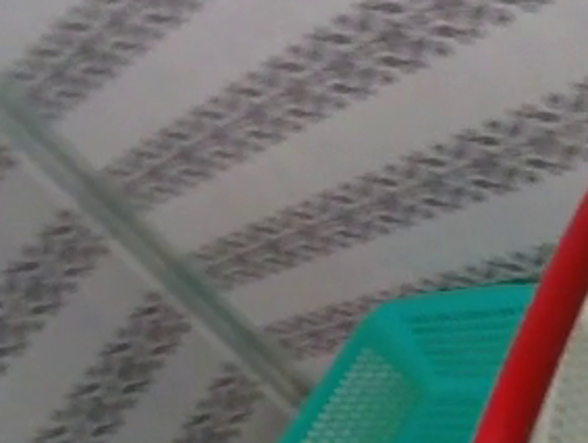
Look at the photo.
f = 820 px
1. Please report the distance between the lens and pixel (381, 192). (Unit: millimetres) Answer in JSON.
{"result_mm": 782}
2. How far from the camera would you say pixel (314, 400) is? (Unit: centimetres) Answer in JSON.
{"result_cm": 80.0}
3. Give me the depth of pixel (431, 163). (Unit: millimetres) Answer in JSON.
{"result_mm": 729}
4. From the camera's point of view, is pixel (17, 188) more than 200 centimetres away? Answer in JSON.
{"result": false}
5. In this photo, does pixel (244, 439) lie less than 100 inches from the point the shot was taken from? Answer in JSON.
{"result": true}
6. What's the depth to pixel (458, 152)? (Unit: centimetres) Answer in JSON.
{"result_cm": 70.3}
